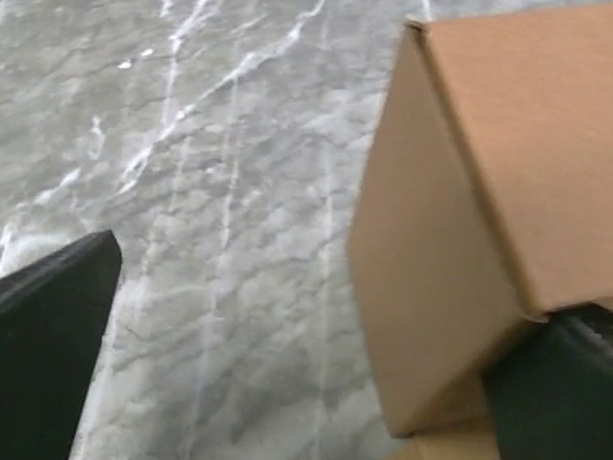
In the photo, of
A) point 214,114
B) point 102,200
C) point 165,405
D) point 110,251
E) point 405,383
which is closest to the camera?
point 110,251

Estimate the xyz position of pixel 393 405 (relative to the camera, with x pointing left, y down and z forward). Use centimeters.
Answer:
(-2.3, 4.7, 17.3)

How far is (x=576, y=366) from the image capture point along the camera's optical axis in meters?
0.086

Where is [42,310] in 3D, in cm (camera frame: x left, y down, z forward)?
(4.4, 1.3, 10.7)

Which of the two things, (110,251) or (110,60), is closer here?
(110,251)

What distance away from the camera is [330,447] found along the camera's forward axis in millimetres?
179

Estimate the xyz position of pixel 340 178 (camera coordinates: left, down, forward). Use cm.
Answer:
(-1.2, -1.8, 22.5)

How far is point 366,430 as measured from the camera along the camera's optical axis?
18.2cm

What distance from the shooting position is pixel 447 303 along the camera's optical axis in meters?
0.126

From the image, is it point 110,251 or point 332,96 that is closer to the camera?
point 110,251

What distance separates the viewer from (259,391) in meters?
0.186

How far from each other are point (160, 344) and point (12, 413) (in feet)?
0.309

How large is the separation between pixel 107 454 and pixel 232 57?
0.153 metres

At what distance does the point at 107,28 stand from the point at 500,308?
0.216m

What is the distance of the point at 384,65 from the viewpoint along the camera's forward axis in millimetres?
254

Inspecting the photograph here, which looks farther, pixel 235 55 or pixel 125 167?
pixel 235 55

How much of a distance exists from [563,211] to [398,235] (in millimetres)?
52

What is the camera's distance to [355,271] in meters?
0.196

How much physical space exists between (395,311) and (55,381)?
0.082m

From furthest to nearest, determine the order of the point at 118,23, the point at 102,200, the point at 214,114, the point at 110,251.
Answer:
1. the point at 118,23
2. the point at 214,114
3. the point at 102,200
4. the point at 110,251

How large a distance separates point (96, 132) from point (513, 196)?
0.173m

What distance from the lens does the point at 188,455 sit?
177 millimetres

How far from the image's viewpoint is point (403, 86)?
0.127 meters
